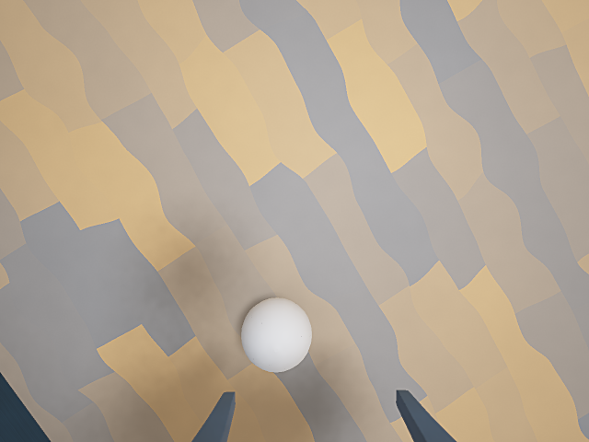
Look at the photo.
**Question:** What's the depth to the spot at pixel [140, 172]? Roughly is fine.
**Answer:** 20 cm

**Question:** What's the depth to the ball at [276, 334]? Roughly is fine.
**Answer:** 17 cm

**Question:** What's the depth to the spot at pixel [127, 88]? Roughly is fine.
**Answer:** 19 cm

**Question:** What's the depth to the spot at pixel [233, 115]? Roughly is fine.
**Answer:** 20 cm

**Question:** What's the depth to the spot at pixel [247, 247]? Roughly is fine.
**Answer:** 20 cm

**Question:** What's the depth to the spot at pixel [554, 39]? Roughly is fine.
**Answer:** 20 cm

